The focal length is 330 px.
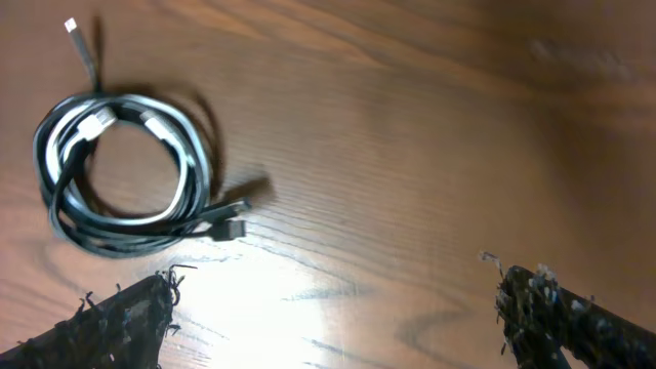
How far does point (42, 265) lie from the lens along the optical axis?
28.6 centimetres

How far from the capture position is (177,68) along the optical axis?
267 mm

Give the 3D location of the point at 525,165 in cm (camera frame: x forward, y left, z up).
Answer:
(27.4, -16.6, 1.5)

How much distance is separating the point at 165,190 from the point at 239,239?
0.243 ft

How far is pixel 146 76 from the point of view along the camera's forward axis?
0.268m

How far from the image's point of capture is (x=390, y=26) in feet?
0.861

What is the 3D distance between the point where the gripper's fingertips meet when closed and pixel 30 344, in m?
0.064

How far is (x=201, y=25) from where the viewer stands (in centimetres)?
26.3

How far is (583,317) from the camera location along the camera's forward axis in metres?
0.068

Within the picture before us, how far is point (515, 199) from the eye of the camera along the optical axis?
277 millimetres

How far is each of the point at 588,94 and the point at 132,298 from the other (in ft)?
1.104

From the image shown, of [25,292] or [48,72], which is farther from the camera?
[25,292]

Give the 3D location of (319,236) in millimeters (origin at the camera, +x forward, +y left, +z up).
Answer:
(281, 5, -45)

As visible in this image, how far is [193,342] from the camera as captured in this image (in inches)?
11.55

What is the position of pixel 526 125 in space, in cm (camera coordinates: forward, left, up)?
(27.0, -16.5, 4.7)

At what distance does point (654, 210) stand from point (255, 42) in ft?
1.178

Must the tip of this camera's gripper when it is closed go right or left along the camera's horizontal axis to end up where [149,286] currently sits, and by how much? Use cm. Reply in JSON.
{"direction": "left", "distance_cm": 4.5}

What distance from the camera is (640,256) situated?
0.282 meters

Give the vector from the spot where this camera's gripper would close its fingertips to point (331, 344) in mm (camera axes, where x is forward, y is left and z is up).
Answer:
(198, -6, -108)

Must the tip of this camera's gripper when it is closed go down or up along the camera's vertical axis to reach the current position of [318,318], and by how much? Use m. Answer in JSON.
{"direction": "down", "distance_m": 0.083}

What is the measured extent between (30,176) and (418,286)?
1.123 feet

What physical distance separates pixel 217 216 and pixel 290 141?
0.086 m

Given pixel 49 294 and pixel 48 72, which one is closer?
pixel 48 72

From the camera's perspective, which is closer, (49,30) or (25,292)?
(49,30)

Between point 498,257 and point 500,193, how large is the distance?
0.056 meters
